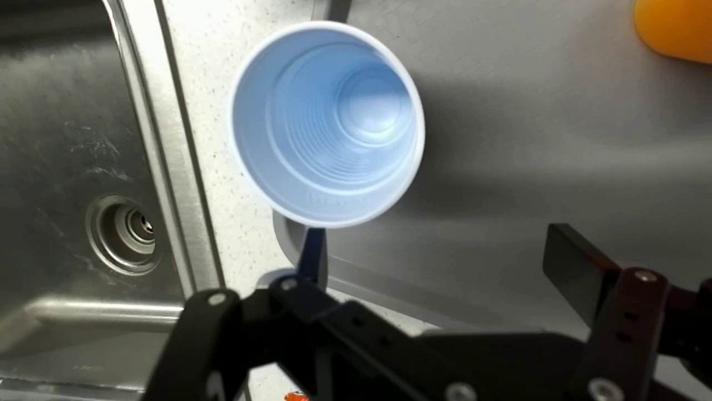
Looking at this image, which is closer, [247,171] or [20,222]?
[247,171]

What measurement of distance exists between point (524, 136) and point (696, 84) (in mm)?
101

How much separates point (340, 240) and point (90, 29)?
37.2cm

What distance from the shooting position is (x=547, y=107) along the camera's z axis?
26.9 cm

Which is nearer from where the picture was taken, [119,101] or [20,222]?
[119,101]

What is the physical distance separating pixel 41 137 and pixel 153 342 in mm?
300

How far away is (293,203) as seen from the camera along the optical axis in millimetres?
205

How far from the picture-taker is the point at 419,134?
173 millimetres

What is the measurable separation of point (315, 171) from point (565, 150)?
0.560ft

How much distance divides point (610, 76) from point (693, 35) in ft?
0.221

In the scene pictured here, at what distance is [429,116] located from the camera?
0.287 m

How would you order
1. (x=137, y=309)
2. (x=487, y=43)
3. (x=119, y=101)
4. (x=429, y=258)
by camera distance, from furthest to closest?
(x=137, y=309), (x=119, y=101), (x=429, y=258), (x=487, y=43)

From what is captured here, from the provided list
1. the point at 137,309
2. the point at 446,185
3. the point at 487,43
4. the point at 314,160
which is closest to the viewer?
the point at 314,160

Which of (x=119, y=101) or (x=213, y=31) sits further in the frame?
(x=119, y=101)

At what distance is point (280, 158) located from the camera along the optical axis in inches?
8.75

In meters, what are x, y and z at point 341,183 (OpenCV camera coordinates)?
(-0.011, -0.007, 0.233)

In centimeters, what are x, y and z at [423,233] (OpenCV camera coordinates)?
(4.9, 2.9, 31.5)

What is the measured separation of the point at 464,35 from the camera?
0.266 metres

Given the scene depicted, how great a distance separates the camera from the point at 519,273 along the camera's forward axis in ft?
1.014

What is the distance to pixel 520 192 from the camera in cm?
29.0

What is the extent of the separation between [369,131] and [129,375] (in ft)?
1.340

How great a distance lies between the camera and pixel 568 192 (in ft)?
0.930

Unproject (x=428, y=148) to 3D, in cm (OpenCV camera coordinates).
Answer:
(4.9, -3.4, 29.4)
